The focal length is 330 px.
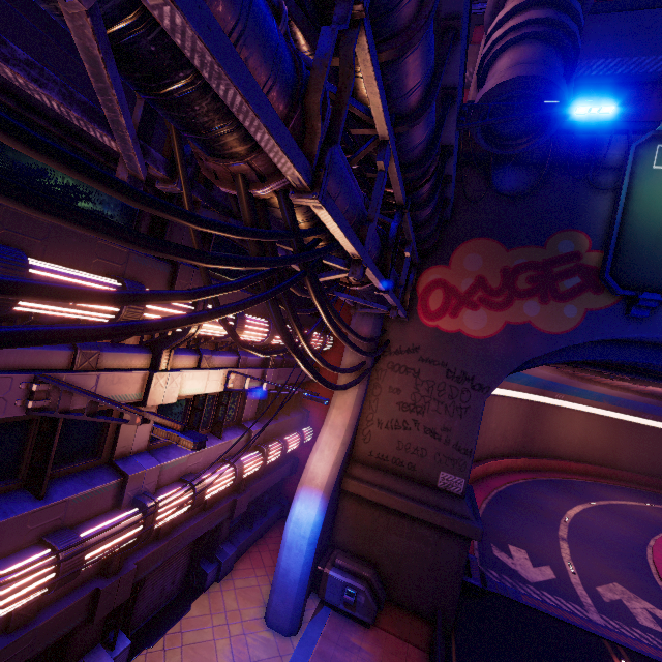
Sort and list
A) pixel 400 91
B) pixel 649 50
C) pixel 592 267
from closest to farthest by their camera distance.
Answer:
pixel 400 91 → pixel 592 267 → pixel 649 50

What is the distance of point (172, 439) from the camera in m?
4.23

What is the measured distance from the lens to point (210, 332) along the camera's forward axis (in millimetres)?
8188

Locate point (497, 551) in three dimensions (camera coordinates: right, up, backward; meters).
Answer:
(9.25, -12.30, -18.44)

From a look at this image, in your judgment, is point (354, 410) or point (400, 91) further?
point (354, 410)

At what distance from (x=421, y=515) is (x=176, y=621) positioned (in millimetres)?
8542

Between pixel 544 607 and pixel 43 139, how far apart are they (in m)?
21.3

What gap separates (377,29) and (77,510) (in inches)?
369

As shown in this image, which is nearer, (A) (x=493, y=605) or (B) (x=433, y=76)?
(B) (x=433, y=76)

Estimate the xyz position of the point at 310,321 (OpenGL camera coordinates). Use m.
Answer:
(-0.91, 0.44, -14.98)

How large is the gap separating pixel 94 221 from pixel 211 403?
949 cm

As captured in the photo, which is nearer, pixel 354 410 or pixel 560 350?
pixel 354 410

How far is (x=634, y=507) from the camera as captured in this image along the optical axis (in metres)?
32.7

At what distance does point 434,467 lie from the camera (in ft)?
42.6

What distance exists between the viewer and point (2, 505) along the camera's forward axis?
538 centimetres

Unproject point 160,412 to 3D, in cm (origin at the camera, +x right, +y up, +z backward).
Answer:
(-447, -213, -869)

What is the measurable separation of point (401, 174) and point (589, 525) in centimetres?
3133

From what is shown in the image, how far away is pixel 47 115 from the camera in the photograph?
16.5 ft

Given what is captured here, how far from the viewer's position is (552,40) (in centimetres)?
970

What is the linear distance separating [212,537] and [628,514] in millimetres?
37254

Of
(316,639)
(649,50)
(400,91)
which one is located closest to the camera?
(400,91)

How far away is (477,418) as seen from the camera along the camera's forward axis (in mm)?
12695

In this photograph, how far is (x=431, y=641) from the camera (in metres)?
11.3
